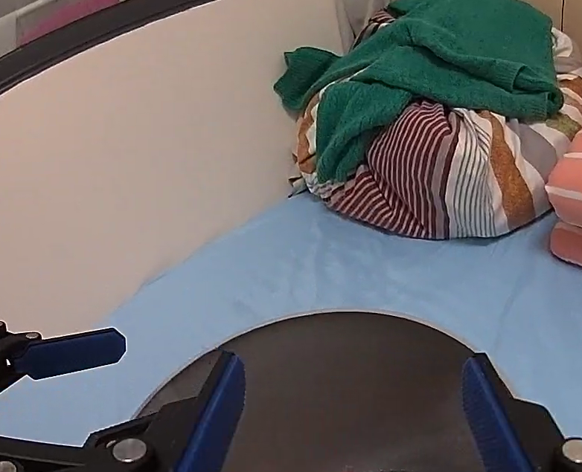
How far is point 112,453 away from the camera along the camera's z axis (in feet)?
0.26

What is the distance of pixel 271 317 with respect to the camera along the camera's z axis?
72.5 cm

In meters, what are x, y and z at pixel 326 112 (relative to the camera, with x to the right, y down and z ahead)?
(0.061, -0.226, 0.817)

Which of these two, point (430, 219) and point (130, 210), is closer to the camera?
point (430, 219)

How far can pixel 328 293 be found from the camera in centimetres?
73.5

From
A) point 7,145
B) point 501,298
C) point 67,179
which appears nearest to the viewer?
point 501,298

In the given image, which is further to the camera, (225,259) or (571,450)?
(225,259)

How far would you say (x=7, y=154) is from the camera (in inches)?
28.55

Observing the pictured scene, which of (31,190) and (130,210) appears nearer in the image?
(31,190)

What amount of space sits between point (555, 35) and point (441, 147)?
0.44 meters

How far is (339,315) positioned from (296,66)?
82.6cm

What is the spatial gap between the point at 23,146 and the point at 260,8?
22.26 inches

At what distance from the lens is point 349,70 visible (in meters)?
0.86

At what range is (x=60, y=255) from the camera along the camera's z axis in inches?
32.51

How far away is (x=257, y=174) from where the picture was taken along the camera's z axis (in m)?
1.03

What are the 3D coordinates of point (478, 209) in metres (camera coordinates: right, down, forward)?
(0.292, -0.042, 0.678)

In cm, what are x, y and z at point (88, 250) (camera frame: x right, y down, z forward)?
(-40.7, 2.7, 85.7)

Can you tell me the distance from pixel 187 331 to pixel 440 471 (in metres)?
0.51

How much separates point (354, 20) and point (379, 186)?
47.6cm

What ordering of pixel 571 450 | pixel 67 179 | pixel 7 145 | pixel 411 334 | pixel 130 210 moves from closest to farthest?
pixel 571 450, pixel 411 334, pixel 7 145, pixel 67 179, pixel 130 210

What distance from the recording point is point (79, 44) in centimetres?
80.9

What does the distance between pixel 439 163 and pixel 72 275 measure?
71.4cm

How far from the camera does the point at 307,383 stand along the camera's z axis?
30.0cm
